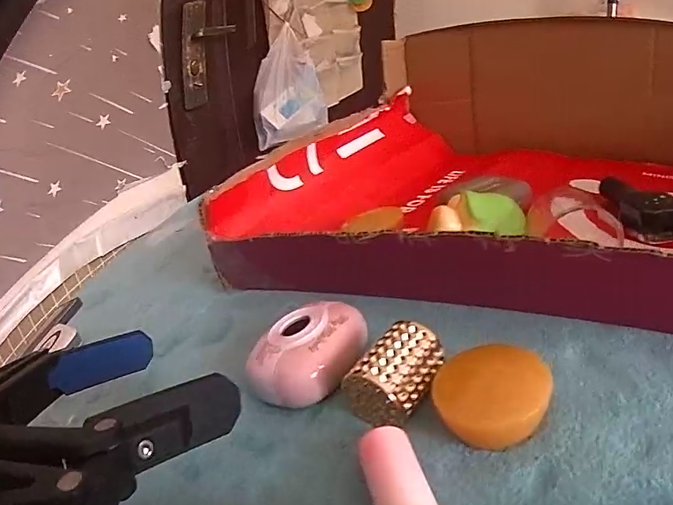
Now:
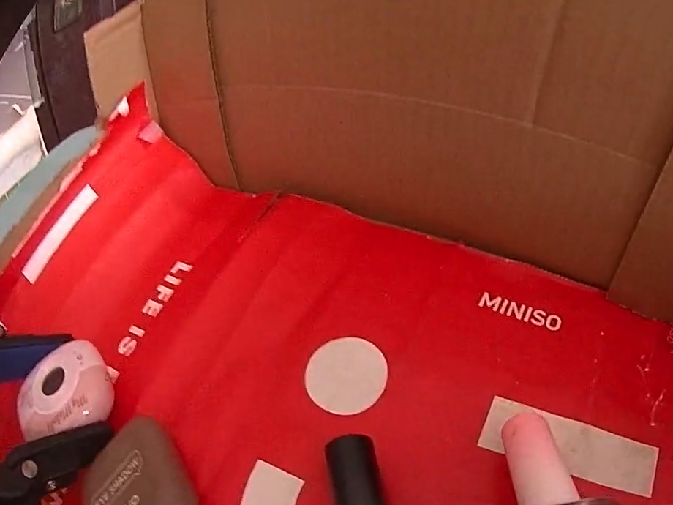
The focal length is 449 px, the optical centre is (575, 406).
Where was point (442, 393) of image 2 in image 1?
hidden
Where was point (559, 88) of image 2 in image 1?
[659, 76]
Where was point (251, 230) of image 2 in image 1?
[500, 158]
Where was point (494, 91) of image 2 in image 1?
[633, 81]
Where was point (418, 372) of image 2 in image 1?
hidden
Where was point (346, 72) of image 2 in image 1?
[559, 79]
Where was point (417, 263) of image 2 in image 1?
[603, 166]
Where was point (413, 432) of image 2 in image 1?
hidden
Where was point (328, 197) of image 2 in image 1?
[542, 148]
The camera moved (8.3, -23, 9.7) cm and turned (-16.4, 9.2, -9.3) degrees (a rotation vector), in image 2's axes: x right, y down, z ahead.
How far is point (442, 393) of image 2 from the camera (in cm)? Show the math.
In image 1: hidden, so can't triangulate
Depth ≈ 15.8 cm
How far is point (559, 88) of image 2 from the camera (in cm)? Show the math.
In image 1: (659, 76)
Lens distortion: too large to triangulate
Depth ≈ 11.9 cm
